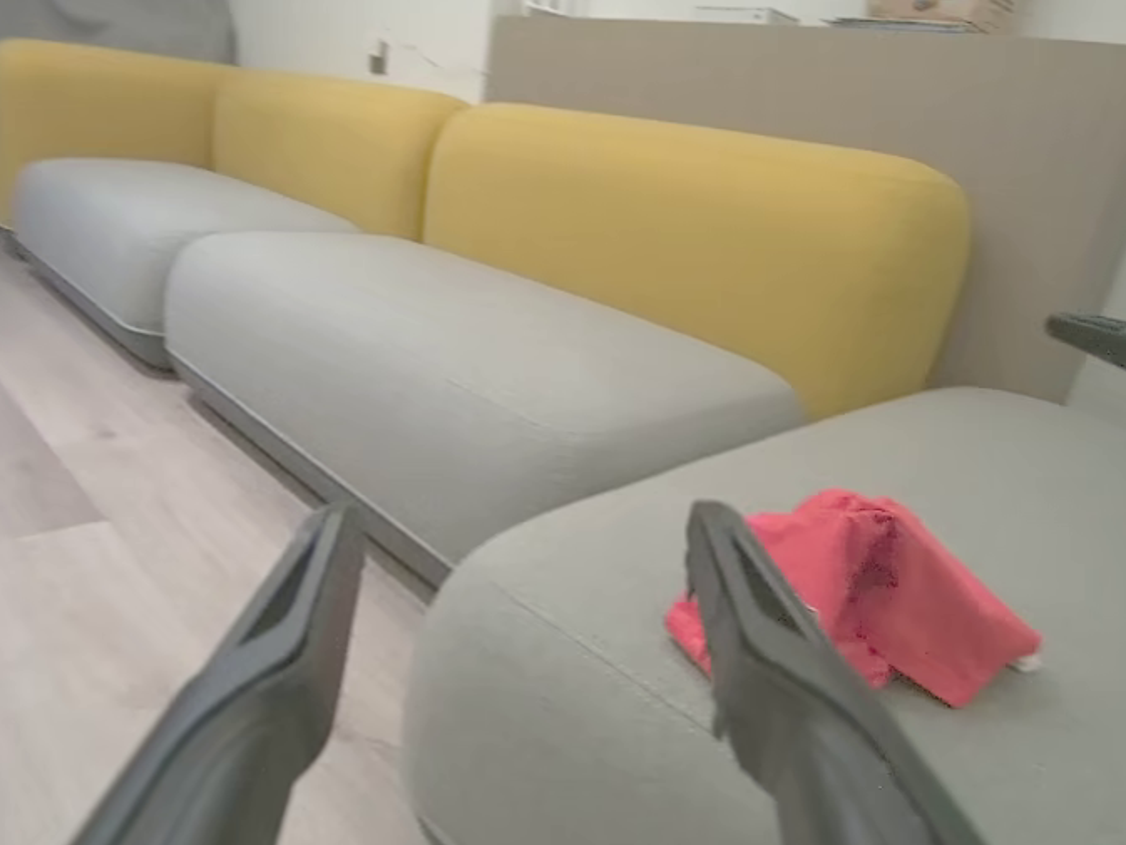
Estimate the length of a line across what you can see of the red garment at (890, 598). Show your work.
Physical span ≈ 14.5 cm
Opposite edges: (797, 509), (981, 685)
Span in the image = √((981 − 797)² + (685 − 509)²) = 255 px
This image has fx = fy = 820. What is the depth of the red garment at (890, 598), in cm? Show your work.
Depth = focal length × physical span ÷ span in the image = 820 × 14.5 ÷ 255 = 46.6 cm
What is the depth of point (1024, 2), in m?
1.466
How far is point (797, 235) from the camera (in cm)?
127.3
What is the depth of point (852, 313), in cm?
123.6
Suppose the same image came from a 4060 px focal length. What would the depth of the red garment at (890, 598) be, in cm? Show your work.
Depth = focal length × physical span ÷ span in the image = 4060 × 14.5 ÷ 255 = 230.9 cm
